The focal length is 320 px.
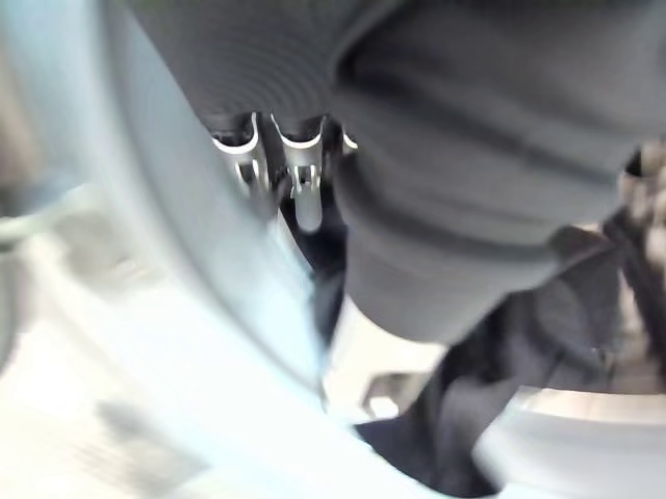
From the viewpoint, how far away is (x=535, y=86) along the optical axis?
4.3cm

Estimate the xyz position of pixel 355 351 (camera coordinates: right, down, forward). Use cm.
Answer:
(0.3, 1.6, 6.2)

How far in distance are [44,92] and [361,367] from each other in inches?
3.23

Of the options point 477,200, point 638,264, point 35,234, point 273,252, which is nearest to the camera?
point 477,200

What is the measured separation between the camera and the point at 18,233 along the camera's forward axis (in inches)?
4.10

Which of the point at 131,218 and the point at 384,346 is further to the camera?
the point at 131,218

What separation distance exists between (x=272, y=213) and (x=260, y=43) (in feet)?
0.122

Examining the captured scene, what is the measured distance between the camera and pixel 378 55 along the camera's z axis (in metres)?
0.060

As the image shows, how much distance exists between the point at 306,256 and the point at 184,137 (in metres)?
0.051

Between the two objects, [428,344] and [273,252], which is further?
[273,252]

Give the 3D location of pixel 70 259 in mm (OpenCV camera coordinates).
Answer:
(-107, -4, 129)

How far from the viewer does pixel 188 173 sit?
0.099m

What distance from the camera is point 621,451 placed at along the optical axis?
170mm

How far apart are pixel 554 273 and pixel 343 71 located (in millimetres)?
126

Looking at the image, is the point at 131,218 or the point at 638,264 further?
the point at 638,264

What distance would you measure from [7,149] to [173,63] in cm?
6.9

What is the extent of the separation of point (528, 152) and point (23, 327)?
0.507 feet

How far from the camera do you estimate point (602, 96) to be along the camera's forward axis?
1.49 inches

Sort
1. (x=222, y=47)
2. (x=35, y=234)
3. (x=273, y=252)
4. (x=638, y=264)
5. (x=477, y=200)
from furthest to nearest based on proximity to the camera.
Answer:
(x=638, y=264)
(x=35, y=234)
(x=273, y=252)
(x=222, y=47)
(x=477, y=200)

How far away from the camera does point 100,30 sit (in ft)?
0.211

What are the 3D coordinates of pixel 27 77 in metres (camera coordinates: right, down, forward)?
(-0.062, -0.038, 0.063)

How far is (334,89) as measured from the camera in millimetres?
67

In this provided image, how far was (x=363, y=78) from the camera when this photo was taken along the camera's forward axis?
0.062 m
